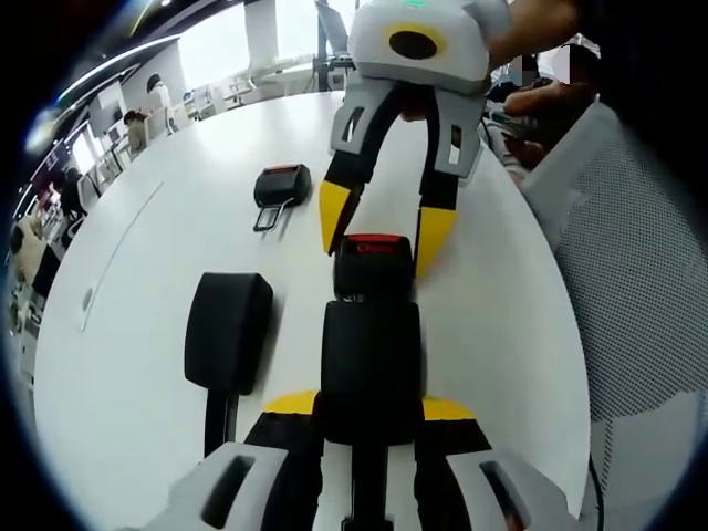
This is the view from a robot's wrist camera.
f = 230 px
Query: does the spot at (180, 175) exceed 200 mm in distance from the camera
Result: Yes
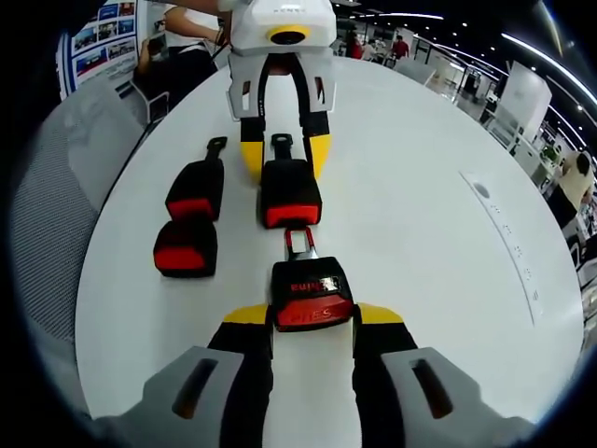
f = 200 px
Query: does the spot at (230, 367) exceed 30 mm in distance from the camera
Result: Yes
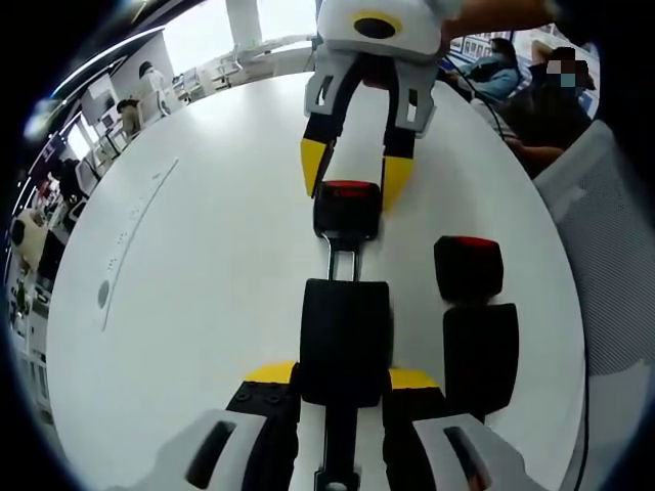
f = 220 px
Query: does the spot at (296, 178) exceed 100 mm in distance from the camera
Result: Yes
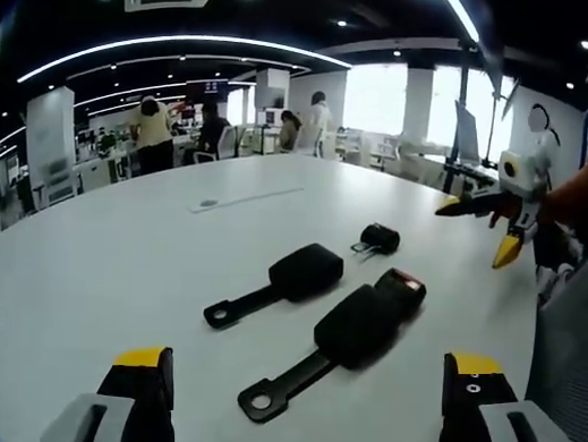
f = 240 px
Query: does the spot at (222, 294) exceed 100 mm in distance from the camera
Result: Yes
